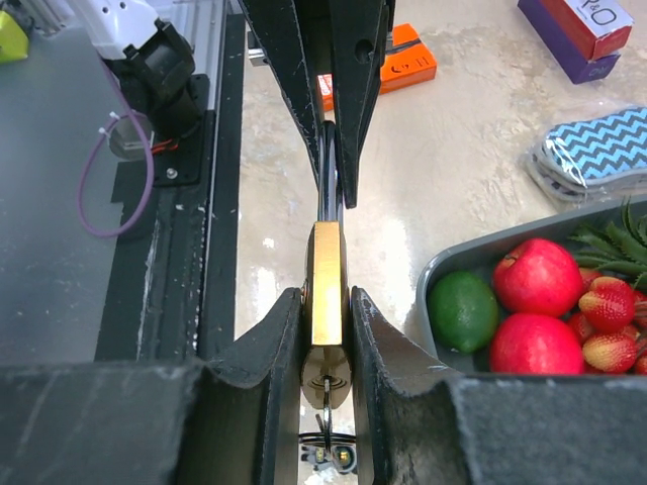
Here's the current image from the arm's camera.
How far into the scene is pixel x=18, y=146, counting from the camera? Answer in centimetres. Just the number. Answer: 56.9
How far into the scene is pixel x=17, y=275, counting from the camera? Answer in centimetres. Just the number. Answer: 47.6
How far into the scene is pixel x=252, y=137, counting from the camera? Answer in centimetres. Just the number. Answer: 55.2
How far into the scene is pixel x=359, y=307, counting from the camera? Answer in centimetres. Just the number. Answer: 11.8
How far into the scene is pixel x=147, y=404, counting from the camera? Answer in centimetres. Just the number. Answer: 3.2
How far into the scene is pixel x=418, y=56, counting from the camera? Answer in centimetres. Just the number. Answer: 56.5
